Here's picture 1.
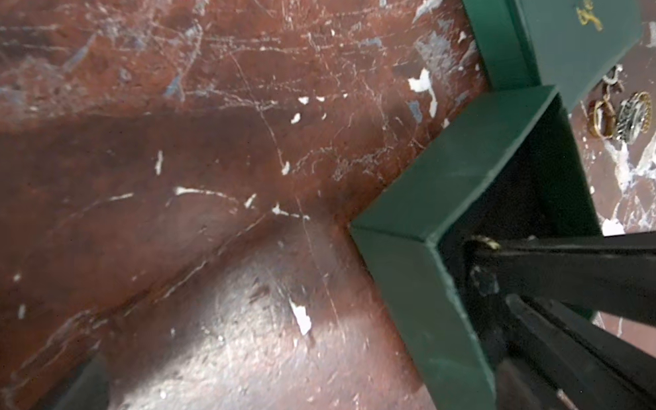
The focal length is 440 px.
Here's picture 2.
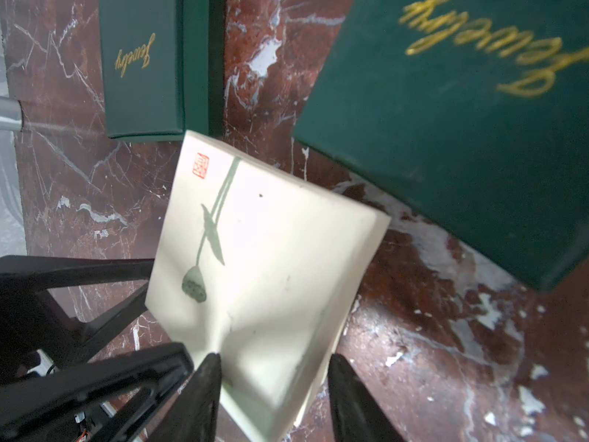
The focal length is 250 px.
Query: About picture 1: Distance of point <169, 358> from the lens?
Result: Close to 12.5 cm.
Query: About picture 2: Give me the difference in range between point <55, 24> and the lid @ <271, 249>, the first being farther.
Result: 18.0 cm, approximately.
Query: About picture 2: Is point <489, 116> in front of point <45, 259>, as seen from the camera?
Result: yes
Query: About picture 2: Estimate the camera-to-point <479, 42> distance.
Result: 6.6 cm, roughly.
